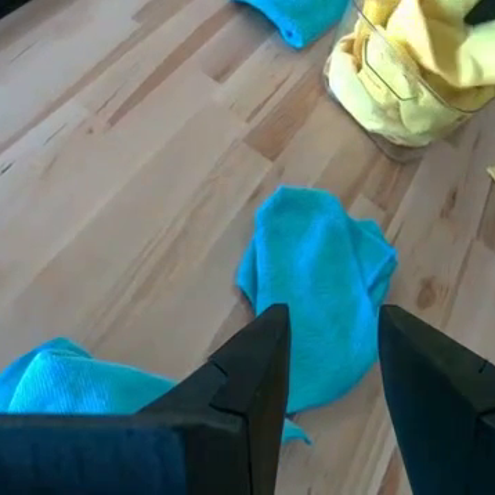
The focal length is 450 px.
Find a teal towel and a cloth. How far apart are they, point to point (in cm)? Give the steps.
Teal towel: at (57, 382), depth ~ 25.7 cm
Cloth: at (318, 262), depth ~ 38.7 cm
Difference in the image plane ~ 17.0 cm
Depth difference = 38.7 - 25.7 = 13.0 cm
Straight-line distance = sqrt(difference in the image plane**2 + depth difference**2) = sqrt(17.0**2 + 13.0**2) = 21.4 cm
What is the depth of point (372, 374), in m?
0.393
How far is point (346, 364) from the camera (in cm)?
36.5
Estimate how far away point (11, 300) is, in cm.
31.9
